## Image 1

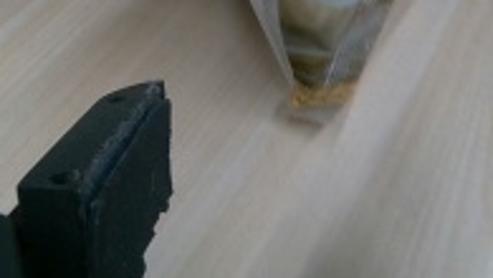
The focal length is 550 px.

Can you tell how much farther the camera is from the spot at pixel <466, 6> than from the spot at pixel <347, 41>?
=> 36 mm
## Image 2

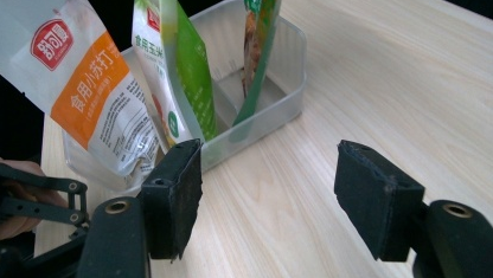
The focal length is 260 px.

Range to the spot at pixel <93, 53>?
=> 220 mm
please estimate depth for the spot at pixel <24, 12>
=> 160 mm
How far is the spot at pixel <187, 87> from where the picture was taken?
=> 226 mm
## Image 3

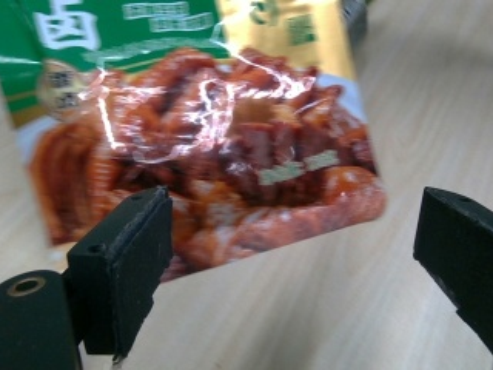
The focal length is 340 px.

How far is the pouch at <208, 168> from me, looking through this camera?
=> 158 mm
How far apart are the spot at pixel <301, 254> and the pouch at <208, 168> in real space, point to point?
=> 61 mm
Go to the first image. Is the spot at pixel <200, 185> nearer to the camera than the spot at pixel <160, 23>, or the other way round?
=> The spot at pixel <200, 185>
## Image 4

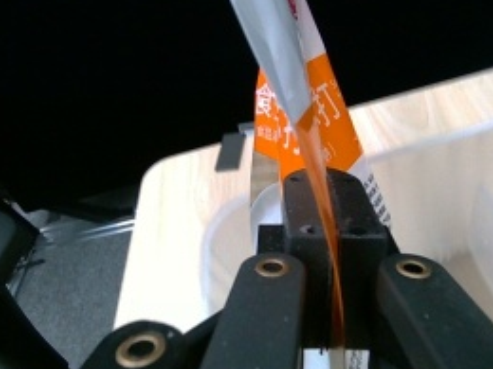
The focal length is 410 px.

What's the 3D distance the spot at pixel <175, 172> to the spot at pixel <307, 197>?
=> 298 mm
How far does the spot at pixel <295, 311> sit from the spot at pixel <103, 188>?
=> 1173 mm
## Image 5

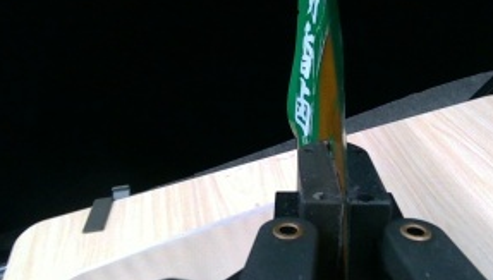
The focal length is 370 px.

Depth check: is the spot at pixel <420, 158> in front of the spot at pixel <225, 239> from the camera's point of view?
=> Nope
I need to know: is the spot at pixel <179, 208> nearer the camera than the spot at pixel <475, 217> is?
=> Nope
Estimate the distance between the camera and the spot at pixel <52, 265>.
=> 390 mm
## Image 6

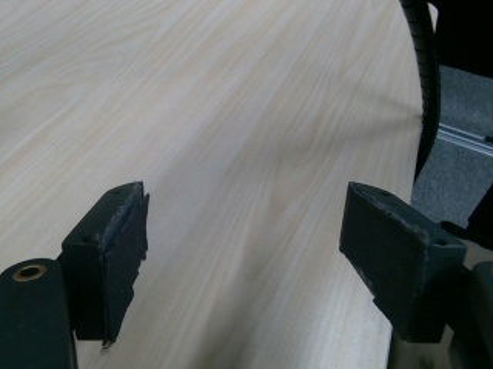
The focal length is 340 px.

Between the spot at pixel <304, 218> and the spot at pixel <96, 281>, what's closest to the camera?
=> The spot at pixel <96, 281>
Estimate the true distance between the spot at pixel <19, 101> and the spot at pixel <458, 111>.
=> 1495 mm
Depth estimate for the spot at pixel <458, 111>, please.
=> 1343 mm
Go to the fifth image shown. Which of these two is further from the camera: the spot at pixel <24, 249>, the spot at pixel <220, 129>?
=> The spot at pixel <220, 129>
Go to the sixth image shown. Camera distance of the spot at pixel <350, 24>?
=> 341 mm
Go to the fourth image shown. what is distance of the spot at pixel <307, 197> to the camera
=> 91 mm
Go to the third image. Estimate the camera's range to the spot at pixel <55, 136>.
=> 147 mm
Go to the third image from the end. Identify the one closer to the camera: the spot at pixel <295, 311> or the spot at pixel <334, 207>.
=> The spot at pixel <295, 311>
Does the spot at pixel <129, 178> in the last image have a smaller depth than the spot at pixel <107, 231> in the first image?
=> Nope
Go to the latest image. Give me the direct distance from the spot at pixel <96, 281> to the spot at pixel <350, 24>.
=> 354 mm
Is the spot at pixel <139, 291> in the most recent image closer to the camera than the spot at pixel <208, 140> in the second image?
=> Yep
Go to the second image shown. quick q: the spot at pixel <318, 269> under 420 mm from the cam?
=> Yep
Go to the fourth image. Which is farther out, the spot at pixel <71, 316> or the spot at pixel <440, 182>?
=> The spot at pixel <71, 316>
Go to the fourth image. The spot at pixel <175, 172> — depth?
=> 379 mm
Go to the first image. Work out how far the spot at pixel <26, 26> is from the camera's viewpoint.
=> 180 mm
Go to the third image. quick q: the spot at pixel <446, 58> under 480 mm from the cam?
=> Yep
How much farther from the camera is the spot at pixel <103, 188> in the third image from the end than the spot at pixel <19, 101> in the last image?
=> 948 mm
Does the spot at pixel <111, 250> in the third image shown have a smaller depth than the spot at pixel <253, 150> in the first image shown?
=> Yep
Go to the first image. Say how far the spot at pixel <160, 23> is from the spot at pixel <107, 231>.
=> 119 mm
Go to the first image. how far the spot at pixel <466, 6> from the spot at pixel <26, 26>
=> 150 mm
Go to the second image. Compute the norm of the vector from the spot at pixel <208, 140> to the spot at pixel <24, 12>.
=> 157 mm
